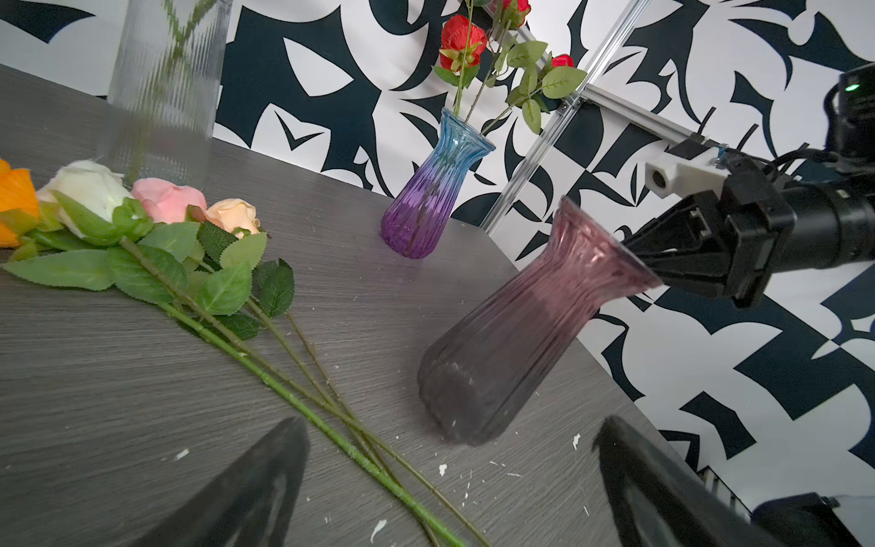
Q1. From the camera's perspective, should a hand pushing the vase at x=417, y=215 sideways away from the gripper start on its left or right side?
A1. right

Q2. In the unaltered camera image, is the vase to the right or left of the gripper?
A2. left

